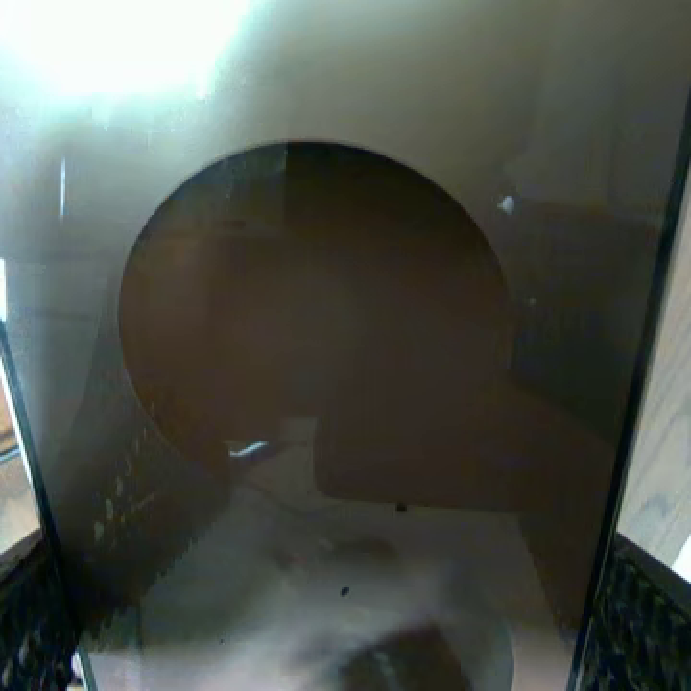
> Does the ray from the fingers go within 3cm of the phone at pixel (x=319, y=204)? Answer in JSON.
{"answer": false}
